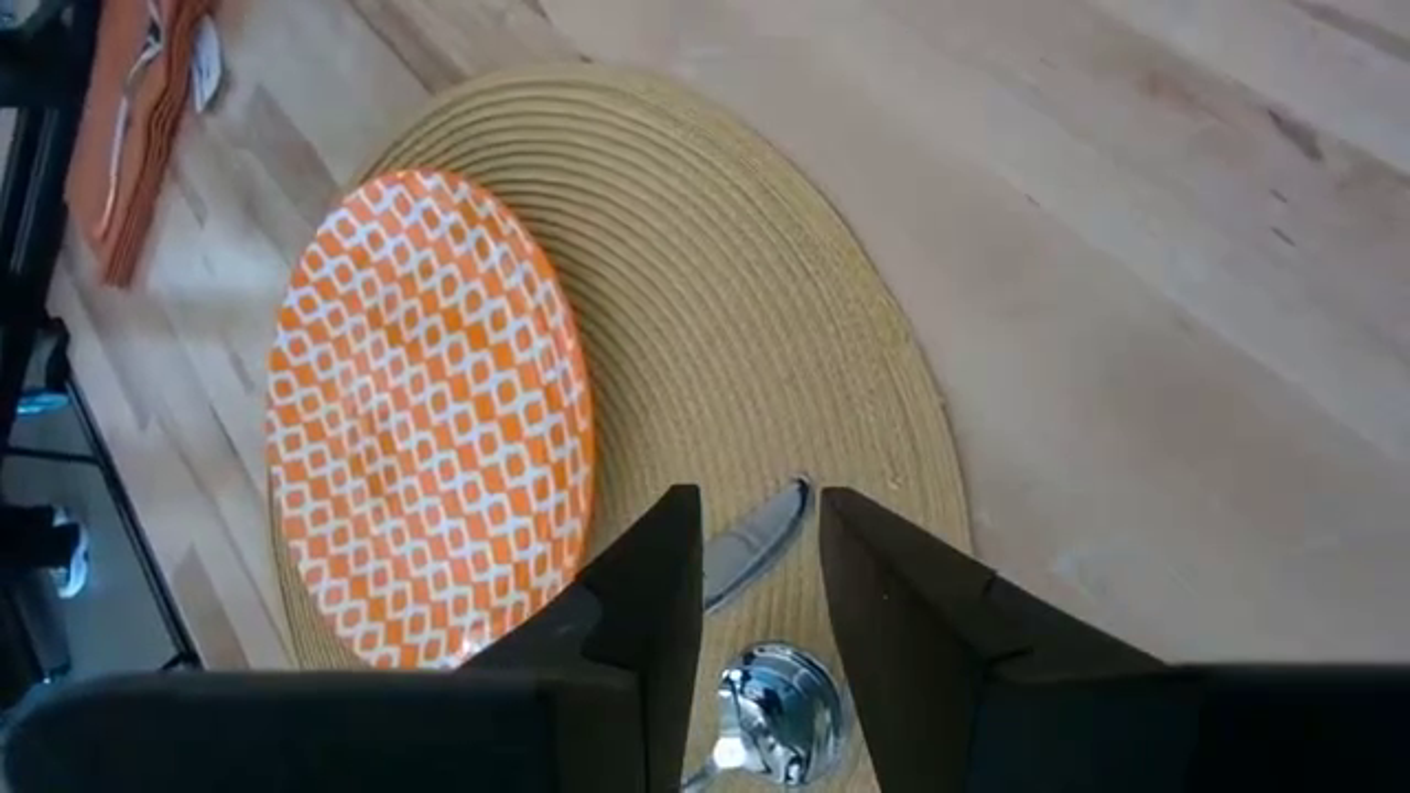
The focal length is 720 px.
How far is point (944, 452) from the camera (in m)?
0.198
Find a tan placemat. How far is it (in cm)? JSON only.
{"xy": [761, 375], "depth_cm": 22.8}
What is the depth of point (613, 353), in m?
0.261
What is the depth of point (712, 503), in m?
0.239
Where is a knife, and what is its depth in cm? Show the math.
Position in the image: (745, 549)
Endpoints: (739, 523), (773, 566)
Size in pixels = √((773 − 739)² + (566 − 523)²) = 55 px
Real size ≈ 1.7 cm
Depth = focal length × real size ÷ size in pixels = 720 × 1.7 ÷ 55 = 22.3 cm
